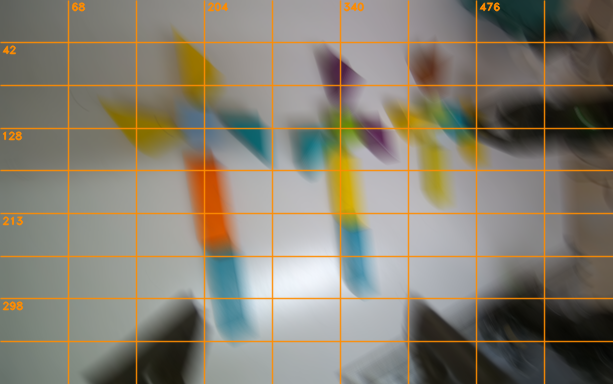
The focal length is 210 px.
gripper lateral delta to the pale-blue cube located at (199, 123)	Left: 10 centimeters.
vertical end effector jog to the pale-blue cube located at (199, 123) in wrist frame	Up: 5 centimeters.
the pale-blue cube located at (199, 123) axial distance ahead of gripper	15 centimeters.
